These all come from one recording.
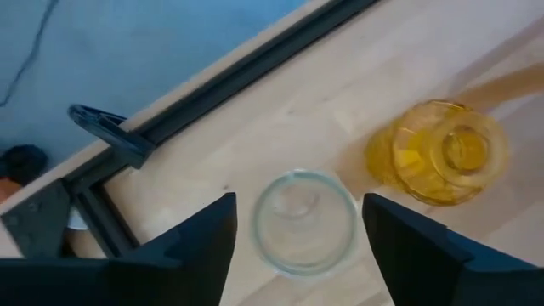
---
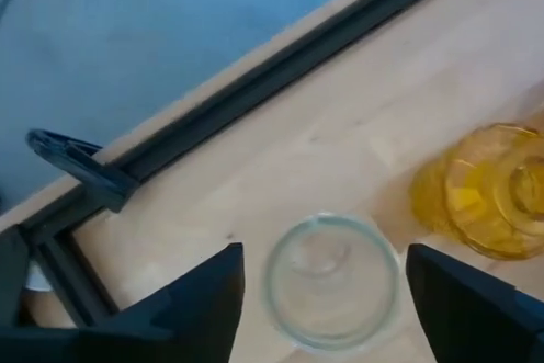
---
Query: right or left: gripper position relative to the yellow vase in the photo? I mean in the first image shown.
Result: Left.
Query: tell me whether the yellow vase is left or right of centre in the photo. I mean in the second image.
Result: Right.
